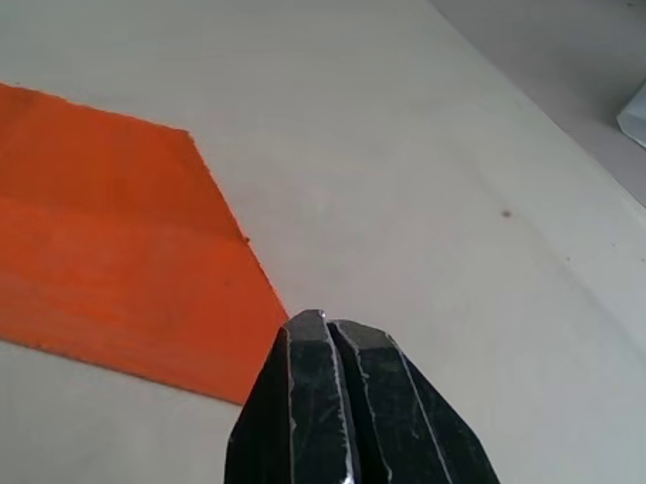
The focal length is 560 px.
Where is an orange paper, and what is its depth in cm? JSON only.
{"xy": [63, 227], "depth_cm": 17.6}
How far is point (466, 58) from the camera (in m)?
0.258
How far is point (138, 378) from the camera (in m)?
0.154
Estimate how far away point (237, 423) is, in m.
0.069
